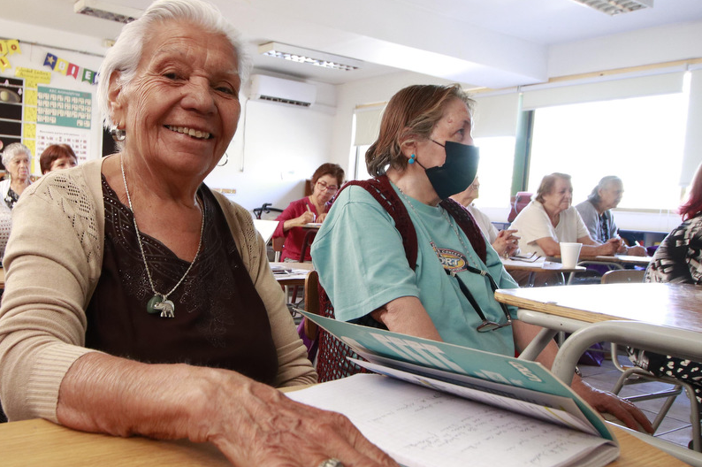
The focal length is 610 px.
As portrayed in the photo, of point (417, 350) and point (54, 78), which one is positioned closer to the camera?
point (417, 350)

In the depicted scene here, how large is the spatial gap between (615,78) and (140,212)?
7090 mm

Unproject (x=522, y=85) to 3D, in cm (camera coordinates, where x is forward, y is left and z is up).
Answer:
(796, -217, 188)

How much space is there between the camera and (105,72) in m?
1.14

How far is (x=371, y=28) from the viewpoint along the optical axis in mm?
6131

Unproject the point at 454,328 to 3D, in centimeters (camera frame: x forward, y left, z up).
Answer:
(145, -24, -22)

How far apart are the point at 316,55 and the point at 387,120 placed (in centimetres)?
684

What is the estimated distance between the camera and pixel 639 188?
22.9 ft

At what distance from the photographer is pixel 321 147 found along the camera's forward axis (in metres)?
10.5

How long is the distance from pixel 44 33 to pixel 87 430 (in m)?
8.11

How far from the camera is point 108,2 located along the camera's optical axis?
5.61 meters

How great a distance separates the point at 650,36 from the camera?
6.78 m

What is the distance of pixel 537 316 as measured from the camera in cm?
139

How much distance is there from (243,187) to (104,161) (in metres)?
8.65

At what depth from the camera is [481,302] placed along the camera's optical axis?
152 centimetres

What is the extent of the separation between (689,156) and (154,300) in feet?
22.4

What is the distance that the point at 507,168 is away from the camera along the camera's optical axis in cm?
841

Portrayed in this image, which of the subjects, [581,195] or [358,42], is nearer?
[358,42]

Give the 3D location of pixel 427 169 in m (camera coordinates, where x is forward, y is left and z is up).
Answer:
(1.68, -0.21, 0.17)

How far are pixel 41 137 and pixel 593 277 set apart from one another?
6.43 metres

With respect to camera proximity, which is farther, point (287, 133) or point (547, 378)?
point (287, 133)

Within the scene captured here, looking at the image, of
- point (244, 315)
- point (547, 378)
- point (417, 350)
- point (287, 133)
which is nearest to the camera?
point (547, 378)

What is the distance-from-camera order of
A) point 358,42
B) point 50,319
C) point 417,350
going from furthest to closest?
point 358,42, point 50,319, point 417,350
